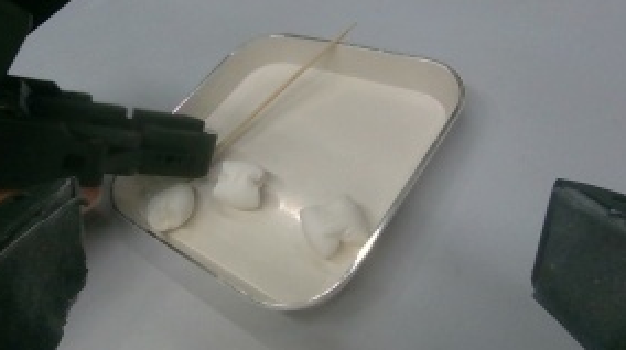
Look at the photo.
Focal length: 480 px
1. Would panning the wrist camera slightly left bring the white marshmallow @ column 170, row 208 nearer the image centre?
Yes
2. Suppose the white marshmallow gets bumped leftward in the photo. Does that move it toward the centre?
No
